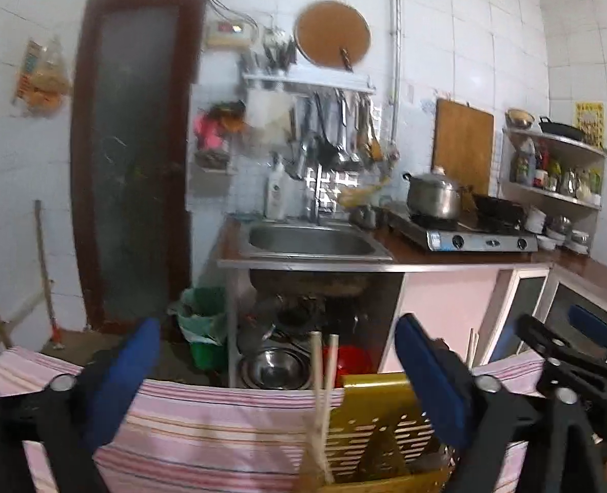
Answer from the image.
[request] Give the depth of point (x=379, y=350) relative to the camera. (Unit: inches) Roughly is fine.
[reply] 46
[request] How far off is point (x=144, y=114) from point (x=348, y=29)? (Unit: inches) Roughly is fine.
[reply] 41
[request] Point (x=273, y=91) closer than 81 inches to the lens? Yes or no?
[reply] Yes.
